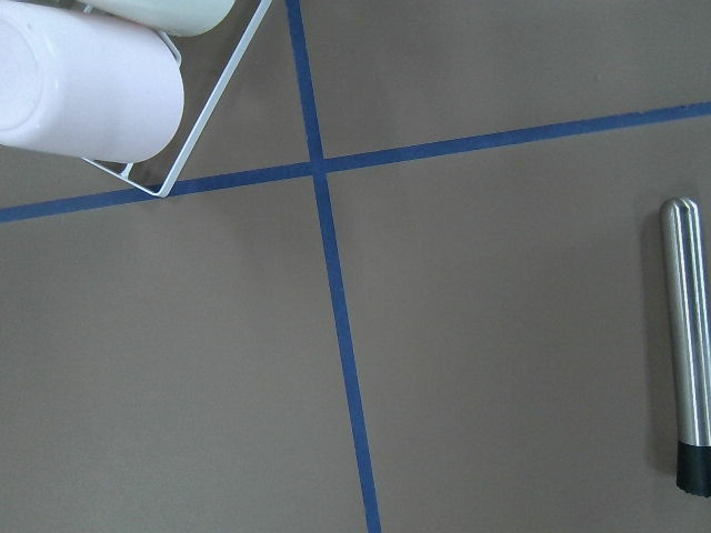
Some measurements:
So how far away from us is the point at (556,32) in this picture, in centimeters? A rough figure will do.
Approx. 36 cm
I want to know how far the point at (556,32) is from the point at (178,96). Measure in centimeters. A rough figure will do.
Approx. 26 cm
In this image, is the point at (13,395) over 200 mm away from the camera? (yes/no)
Yes
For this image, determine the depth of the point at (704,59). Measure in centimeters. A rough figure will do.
Approx. 37 cm
